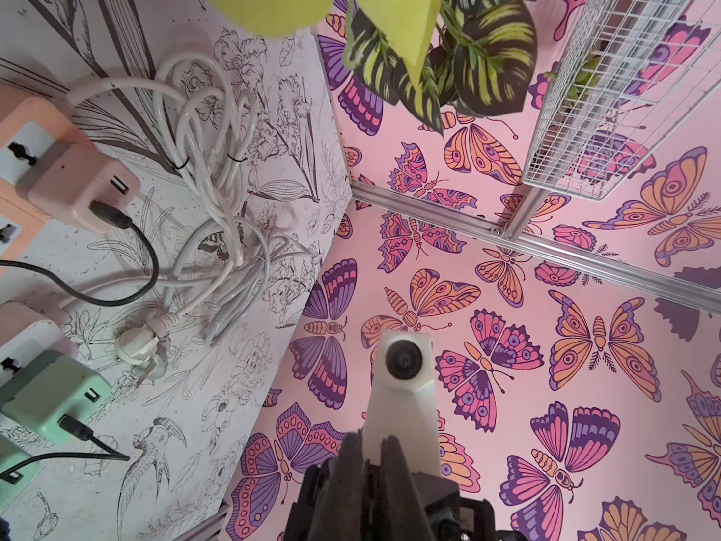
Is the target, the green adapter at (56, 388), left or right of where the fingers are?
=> Left
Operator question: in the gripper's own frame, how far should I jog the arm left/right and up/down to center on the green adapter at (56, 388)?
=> 20.6 cm left, 7.5 cm down
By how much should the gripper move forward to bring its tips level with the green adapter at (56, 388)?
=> 9.6 cm
